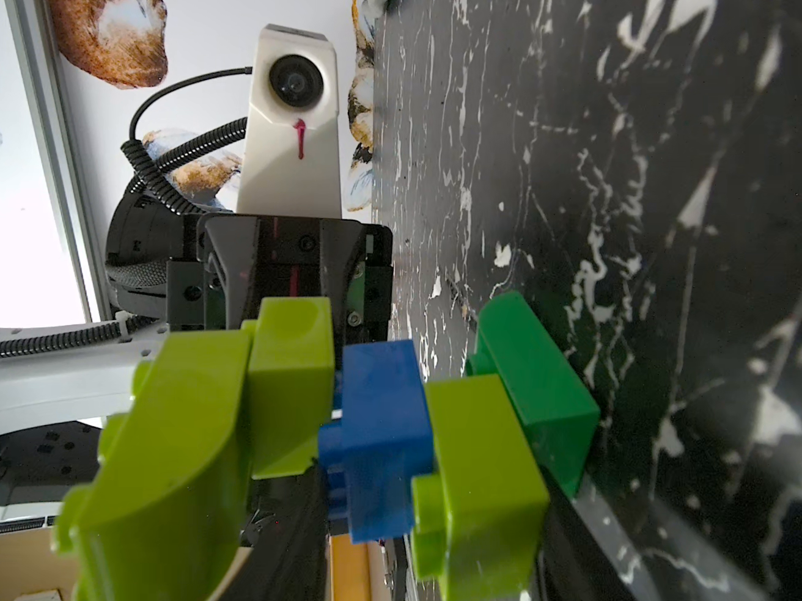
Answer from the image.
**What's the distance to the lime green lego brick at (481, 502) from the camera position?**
2.7 in

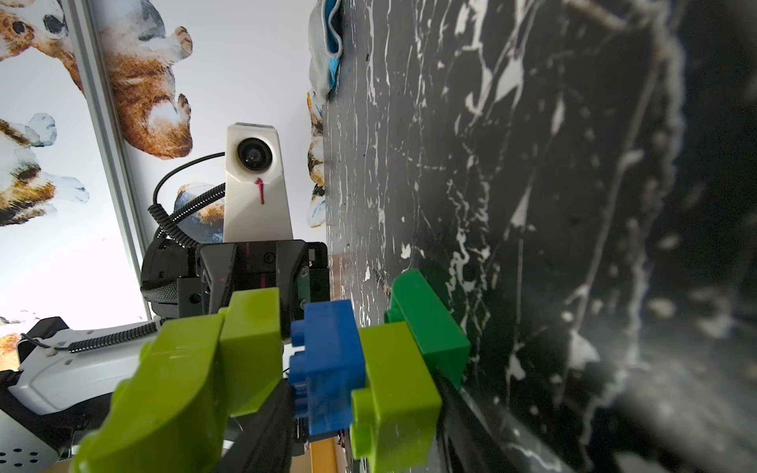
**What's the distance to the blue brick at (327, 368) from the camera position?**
2.9 in

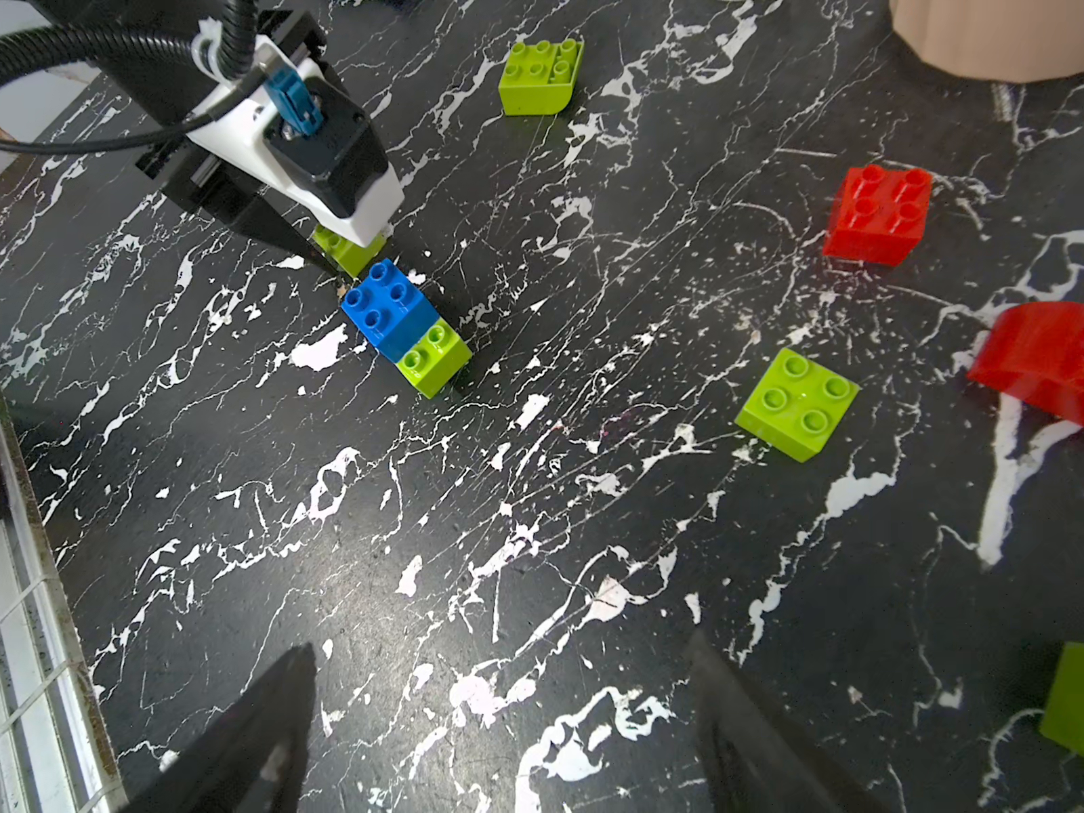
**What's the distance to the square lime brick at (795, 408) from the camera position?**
7.3 in

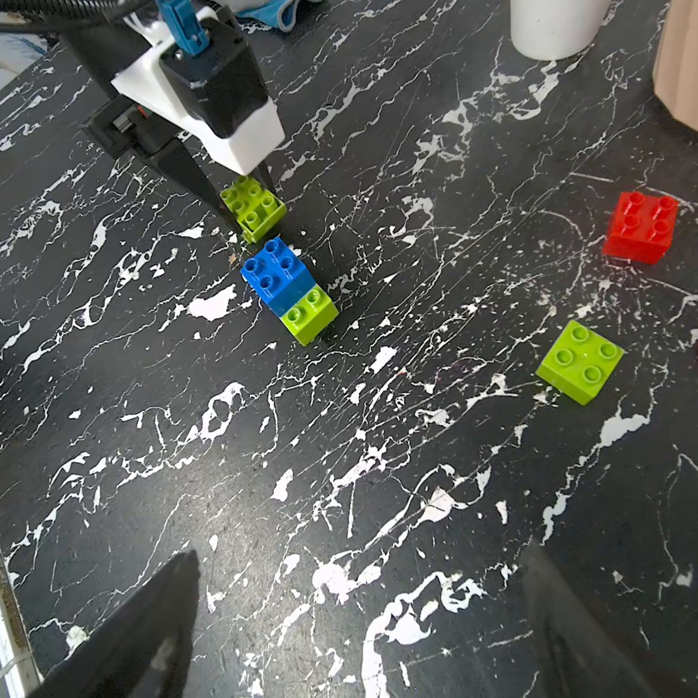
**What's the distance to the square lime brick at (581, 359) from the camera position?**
8.7 in

